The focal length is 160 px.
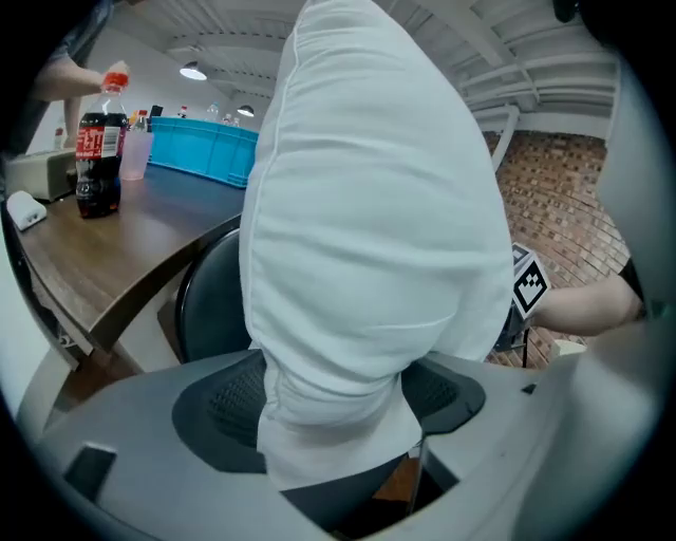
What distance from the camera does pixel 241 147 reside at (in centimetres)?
29.3

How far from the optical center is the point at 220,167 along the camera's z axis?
0.311m

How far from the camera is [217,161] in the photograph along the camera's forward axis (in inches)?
11.84
